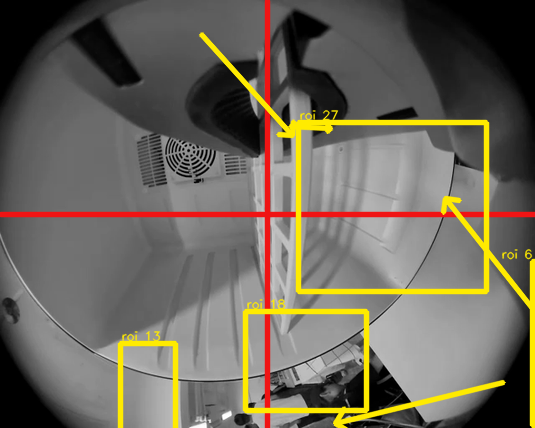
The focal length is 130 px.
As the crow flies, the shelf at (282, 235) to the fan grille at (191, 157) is eight inches.
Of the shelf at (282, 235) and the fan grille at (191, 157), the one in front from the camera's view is the shelf.
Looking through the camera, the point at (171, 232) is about eight inches away.
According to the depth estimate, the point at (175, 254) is eight inches from the camera.
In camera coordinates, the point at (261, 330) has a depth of five inches.
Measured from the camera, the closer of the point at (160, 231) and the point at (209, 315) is the point at (209, 315).
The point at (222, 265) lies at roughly seven inches from the camera.
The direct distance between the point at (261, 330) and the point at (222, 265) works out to four inches.
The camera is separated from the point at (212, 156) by seven inches.
